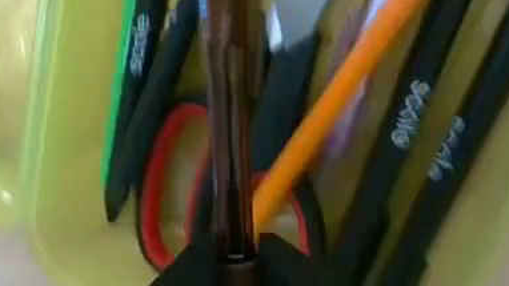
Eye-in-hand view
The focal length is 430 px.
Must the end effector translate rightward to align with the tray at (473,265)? yep
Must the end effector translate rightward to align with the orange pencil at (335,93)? yep
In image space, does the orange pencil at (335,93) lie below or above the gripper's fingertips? In the picture, the orange pencil at (335,93) is above the gripper's fingertips.
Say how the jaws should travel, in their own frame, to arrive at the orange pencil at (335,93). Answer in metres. The TCP reaches the orange pencil at (335,93) after a tool-frame translation of 0.025 m right, 0.038 m up and 0.024 m forward.
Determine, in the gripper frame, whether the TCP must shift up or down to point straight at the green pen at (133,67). To aim directly at the green pen at (133,67), the end effector must shift, in its own frame, up.
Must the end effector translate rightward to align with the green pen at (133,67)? nope
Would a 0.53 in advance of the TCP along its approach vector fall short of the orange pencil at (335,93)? yep
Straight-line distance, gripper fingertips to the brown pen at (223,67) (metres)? The fingertips are 0.048 m from the brown pen at (223,67).
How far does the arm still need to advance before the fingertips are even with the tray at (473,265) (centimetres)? Around 1.9 cm forward.
